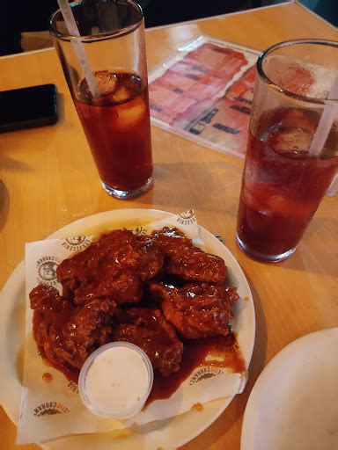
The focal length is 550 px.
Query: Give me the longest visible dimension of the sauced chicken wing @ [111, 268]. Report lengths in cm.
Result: 8.9cm.
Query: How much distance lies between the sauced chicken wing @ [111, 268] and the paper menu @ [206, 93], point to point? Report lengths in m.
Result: 0.314m.
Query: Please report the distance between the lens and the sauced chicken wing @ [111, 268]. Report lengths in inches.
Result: 18.2in.
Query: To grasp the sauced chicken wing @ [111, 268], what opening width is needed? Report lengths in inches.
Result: 2.3in.
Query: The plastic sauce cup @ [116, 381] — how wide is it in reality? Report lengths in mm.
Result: 60mm.
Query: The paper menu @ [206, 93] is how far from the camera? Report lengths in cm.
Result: 68.6cm.
